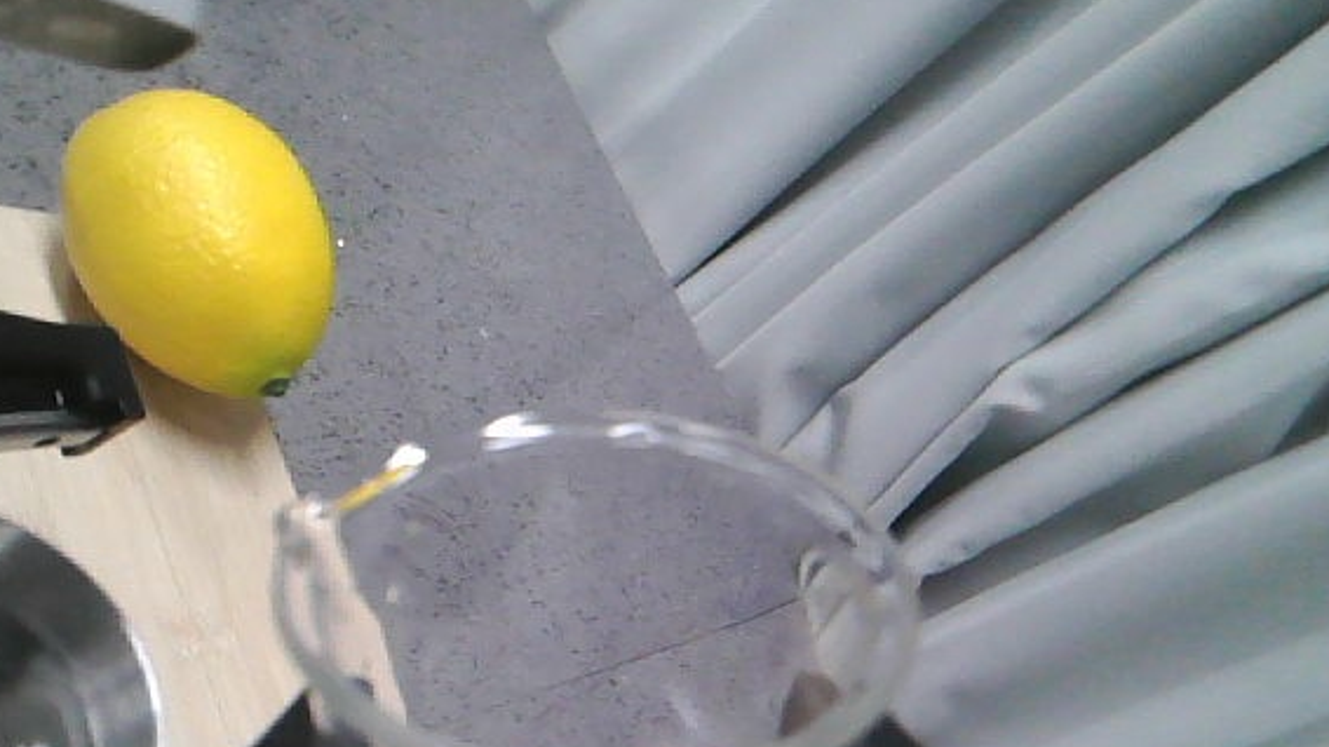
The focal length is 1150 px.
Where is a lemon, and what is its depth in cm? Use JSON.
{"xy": [196, 231], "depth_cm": 28.6}
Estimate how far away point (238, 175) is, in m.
0.29
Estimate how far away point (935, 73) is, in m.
0.61
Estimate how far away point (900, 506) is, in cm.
57.8
